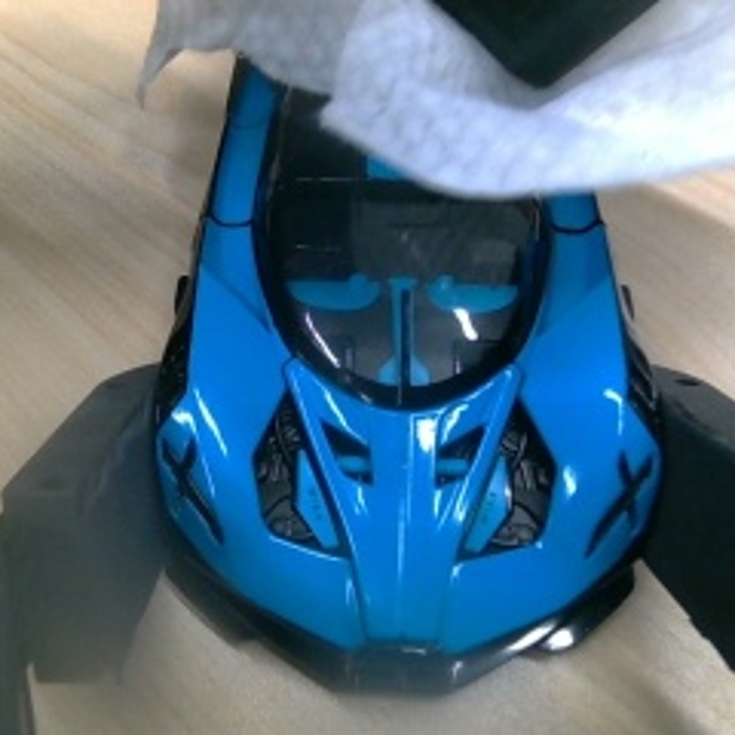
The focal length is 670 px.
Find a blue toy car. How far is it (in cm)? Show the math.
Location: (408, 451)
Edges: (168, 341), (656, 470)
Size in pixels = sqrt((656 - 168)^2 + (470 - 341)^2) = 505 px
Real size ≈ 5.9 cm
Depth = focal length * real size / size in pixels = 670 * 5.9 / 505 = 7.8 cm
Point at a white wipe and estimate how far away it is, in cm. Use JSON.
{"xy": [656, 105], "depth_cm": 7.3}
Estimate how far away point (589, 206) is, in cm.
8.7
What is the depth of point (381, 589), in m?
0.08
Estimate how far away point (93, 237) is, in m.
0.13
